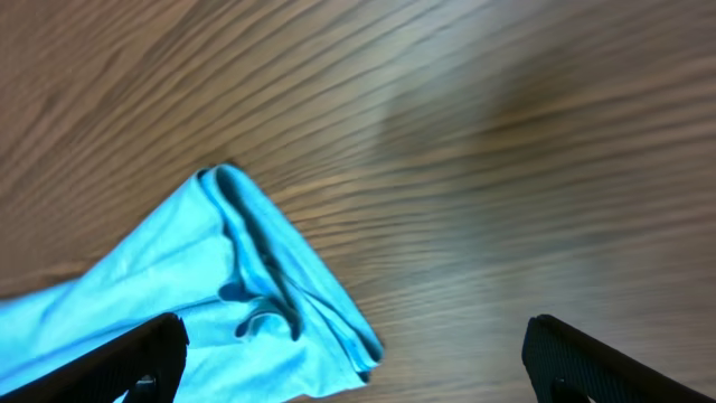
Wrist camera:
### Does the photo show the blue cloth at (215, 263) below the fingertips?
No

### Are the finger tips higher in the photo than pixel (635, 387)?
Yes

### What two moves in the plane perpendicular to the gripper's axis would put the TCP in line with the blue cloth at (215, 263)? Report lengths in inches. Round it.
Left by 4in / down by 3in

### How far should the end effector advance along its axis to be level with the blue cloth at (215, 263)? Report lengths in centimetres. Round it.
15cm

